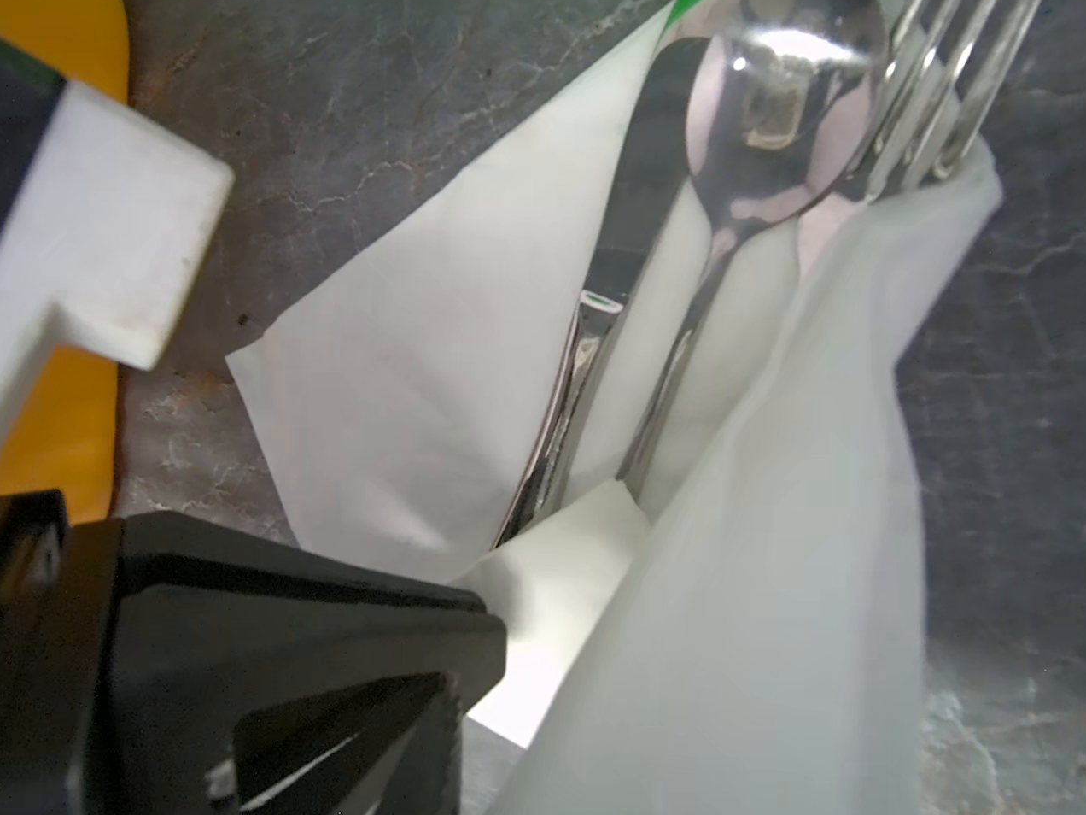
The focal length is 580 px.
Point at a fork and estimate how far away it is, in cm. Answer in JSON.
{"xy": [927, 117], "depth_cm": 11.2}
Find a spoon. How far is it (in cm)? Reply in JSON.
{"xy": [785, 89], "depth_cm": 11.9}
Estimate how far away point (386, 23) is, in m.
0.162
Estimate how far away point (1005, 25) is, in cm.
10.8
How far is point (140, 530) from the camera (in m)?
0.114
